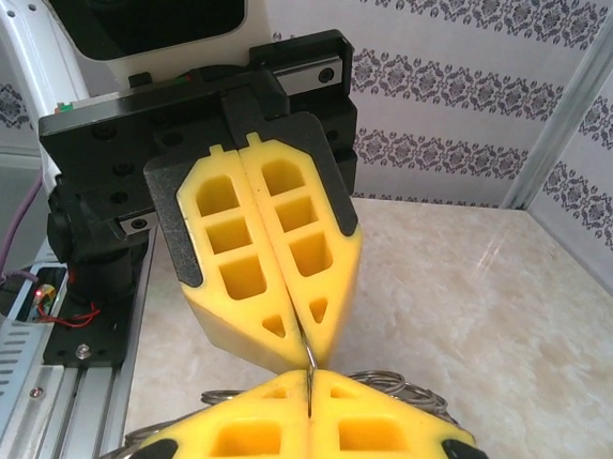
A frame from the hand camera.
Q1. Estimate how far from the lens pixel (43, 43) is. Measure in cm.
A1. Around 37 cm.

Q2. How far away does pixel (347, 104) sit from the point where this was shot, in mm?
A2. Somewhere near 160 mm.

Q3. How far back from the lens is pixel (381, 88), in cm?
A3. Close to 72 cm.

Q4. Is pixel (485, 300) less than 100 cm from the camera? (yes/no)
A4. Yes.

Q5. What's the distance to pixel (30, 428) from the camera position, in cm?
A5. I'd estimate 34 cm.

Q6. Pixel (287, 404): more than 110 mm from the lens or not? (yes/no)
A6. No.

